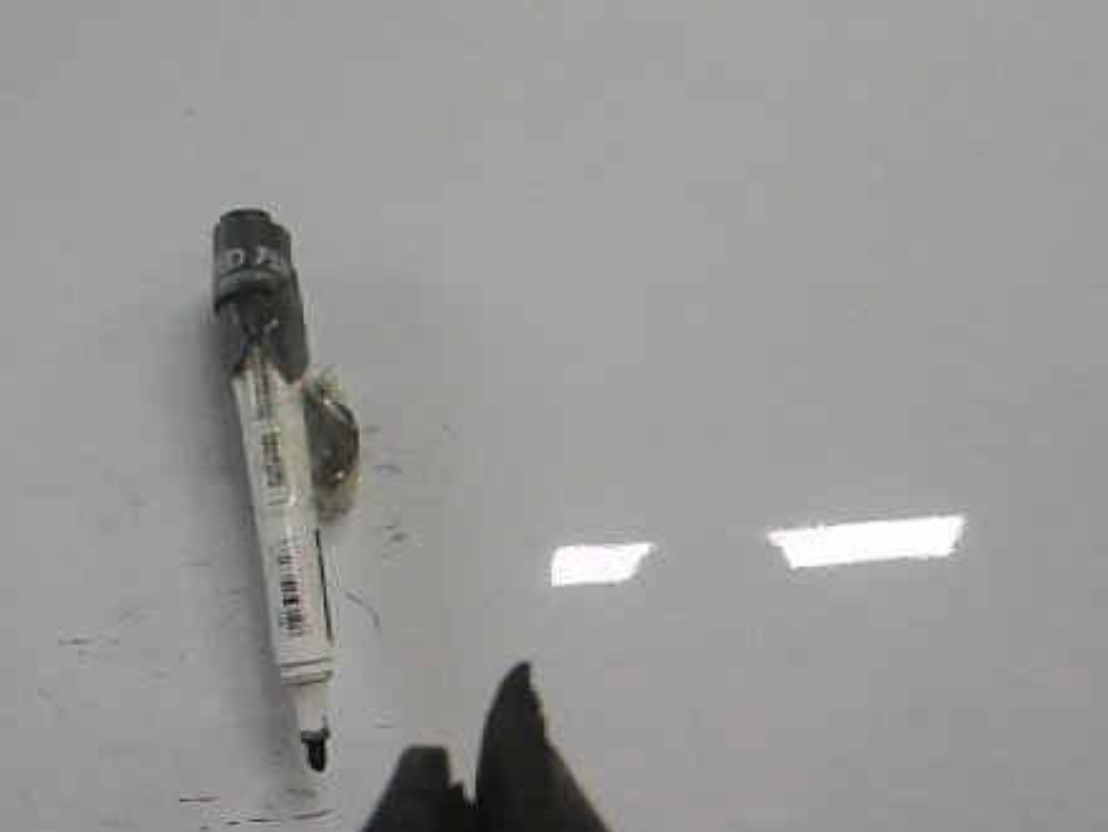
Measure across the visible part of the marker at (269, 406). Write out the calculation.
True size: about 13.6 cm
Endpoints: (248, 212), (309, 765)
Size in pixels = sqrt((309 - 248)^2 + (765 - 212)^2) = 556 px
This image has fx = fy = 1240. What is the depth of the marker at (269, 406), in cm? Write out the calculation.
Depth = focal length * true size / size in pixels = 1240 * 13.6 / 556 = 30.3 cm
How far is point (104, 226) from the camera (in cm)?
32.7
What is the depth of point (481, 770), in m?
0.115
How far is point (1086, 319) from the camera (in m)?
0.335
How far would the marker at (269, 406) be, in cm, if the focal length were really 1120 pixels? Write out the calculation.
Depth = focal length * true size / size in pixels = 1120 * 13.6 / 556 = 27.4 cm
